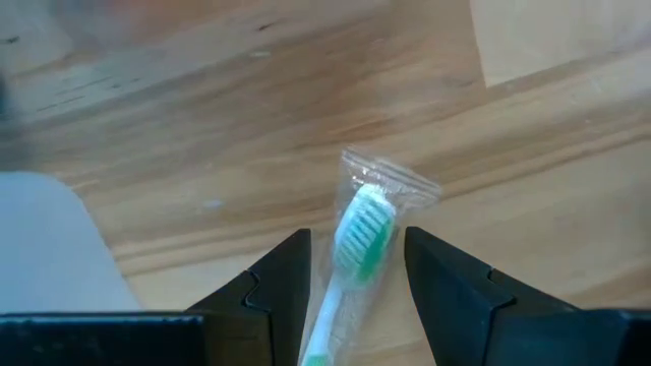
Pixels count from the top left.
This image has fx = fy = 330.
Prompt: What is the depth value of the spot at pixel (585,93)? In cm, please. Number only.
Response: 9.7

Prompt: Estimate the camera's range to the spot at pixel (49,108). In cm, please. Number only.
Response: 10.3

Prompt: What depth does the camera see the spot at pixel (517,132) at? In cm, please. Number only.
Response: 10.1

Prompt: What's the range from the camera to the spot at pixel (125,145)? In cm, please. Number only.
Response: 10.5

